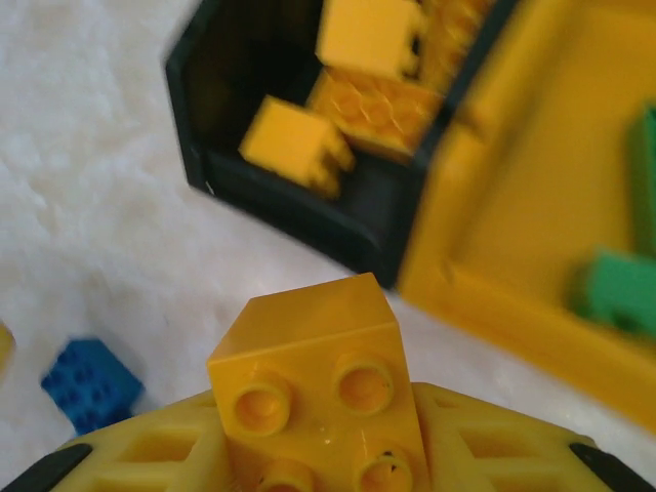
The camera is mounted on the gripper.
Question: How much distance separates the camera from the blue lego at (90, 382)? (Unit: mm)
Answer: I'd say 212 millimetres.

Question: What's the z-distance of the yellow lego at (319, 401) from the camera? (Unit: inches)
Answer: 2.8 inches or so.

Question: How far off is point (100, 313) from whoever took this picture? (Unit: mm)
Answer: 245 millimetres or so.

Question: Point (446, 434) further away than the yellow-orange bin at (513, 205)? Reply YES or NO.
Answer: NO

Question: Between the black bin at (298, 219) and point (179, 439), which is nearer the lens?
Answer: Point (179, 439) sits closer.

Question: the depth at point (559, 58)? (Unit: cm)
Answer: Maybe 19.0 centimetres.

